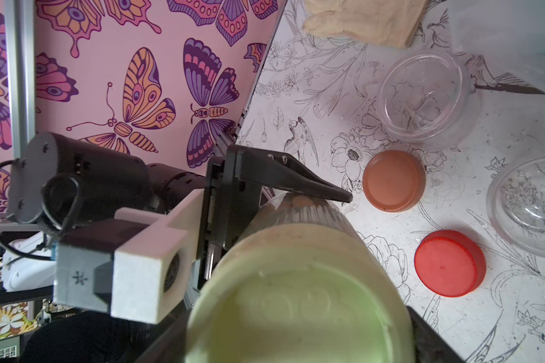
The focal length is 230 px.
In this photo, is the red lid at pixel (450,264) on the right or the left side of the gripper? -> right
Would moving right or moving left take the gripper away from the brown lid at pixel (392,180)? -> left
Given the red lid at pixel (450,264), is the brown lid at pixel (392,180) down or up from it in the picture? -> up
